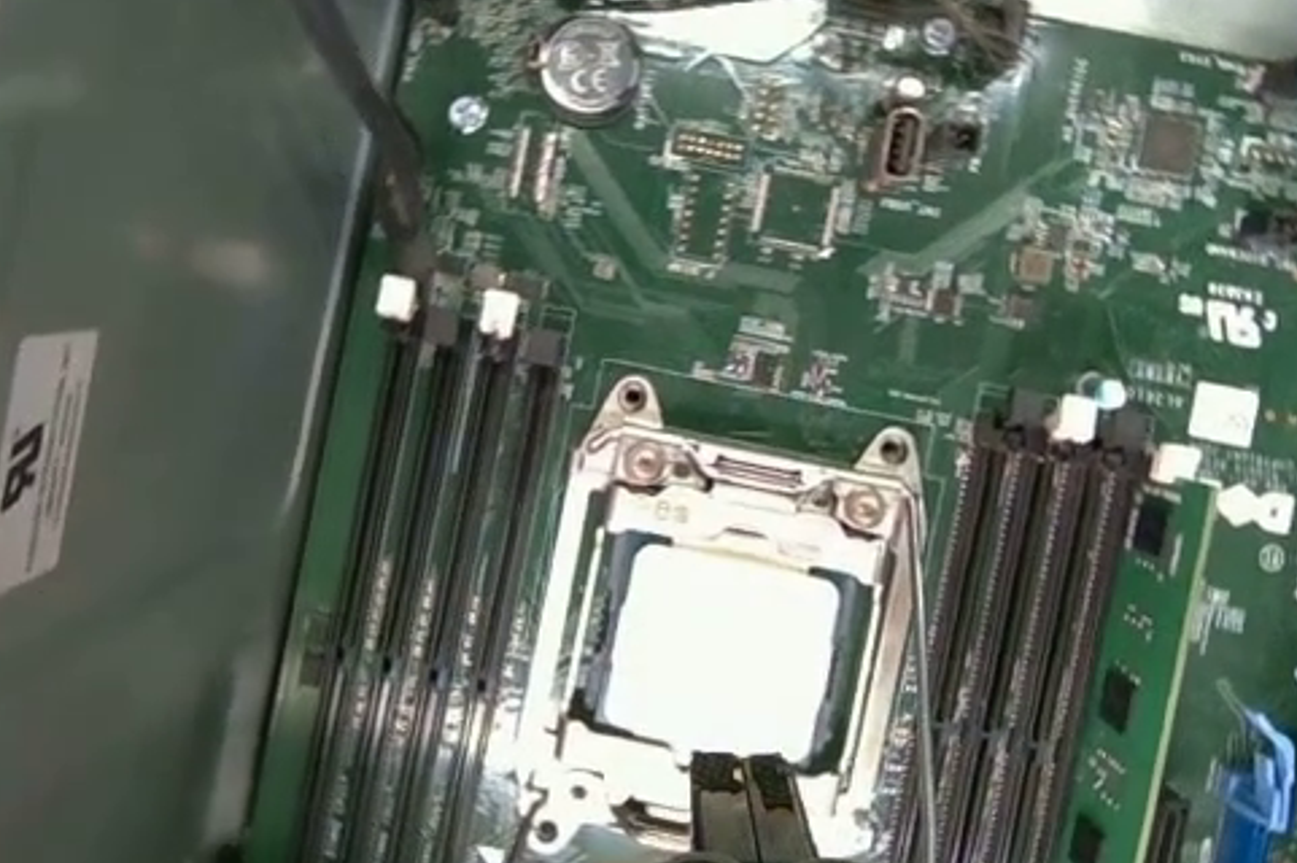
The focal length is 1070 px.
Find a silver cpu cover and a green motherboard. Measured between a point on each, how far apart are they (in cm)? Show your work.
Silver cpu cover: pixel (726, 602), depth ≈ 22.3 cm
Green motherboard: pixel (810, 222), depth ≈ 22.7 cm
Offset across the image ≈ 8.2 cm
Depth offset = 22.7 - 22.3 = 0.4 cm
Total distance = sqrt(offset across the image^2 + depth offset^2) = sqrt(8.2^2 + 0.4^2) = 8.2 cm
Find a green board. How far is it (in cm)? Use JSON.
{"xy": [721, 249], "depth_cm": 22.7}
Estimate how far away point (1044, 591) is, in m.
0.227
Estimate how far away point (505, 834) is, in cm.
22.7
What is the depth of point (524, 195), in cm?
22.5
